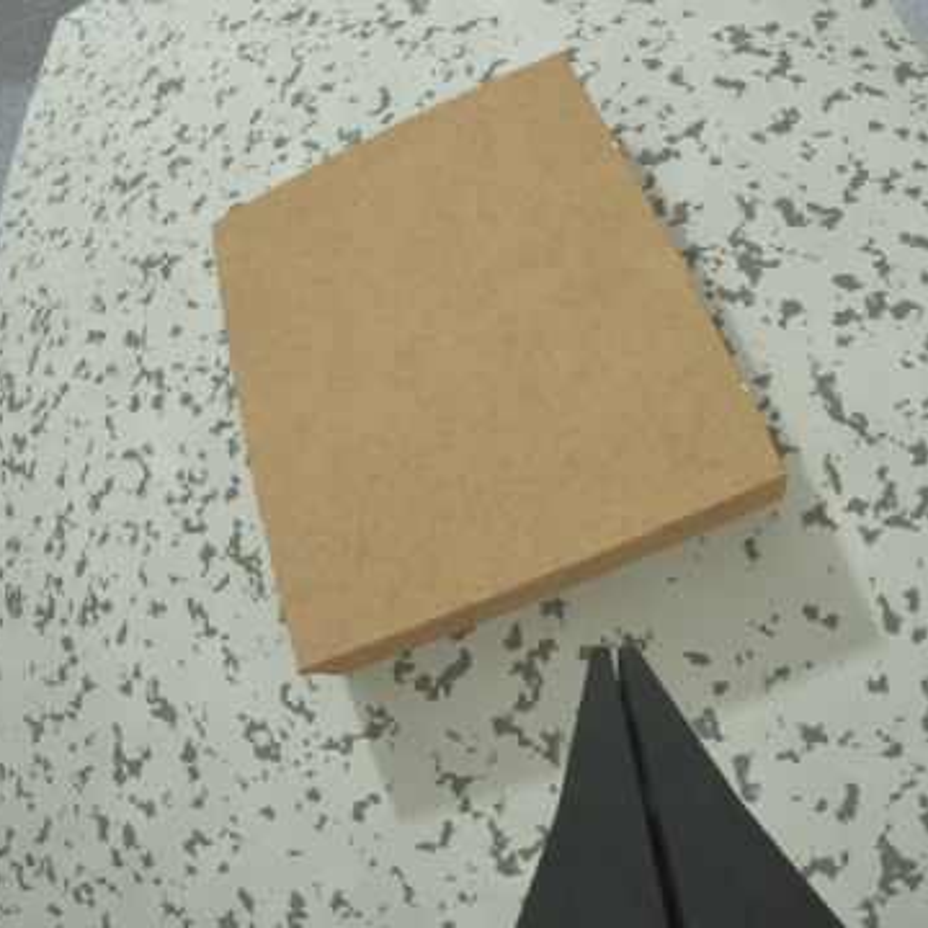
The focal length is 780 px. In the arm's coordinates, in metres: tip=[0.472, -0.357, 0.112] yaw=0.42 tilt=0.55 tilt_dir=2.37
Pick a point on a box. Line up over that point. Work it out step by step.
Box: at (473, 372)
Where the gripper would land: (664, 676)
Offset right in the picture ≈ -0.054 m
Offset up in the picture ≈ 0.093 m
Picture right, in the arm's axes = (cos(yaw), sin(yaw)) = (cos(0.42), sin(0.42)) = (0.913, 0.408)
Picture up, in the arm's axes = (-sin(yaw), cos(yaw)) = (-0.408, 0.913)
Move = offset right × picture right + offset up × picture up = -0.054 × (0.913, 0.408) + 0.093 × (-0.408, 0.913) = (-0.087, 0.063) m
New position = tip + move = (0.472, -0.357) + (-0.087, 0.063) = (0.385, -0.294) m
Length of the move = √((-0.087)² + 0.063²) = 0.107 m
Lined up before the move (within 0.02 m)? 0.107 ≥ 0.02, so no
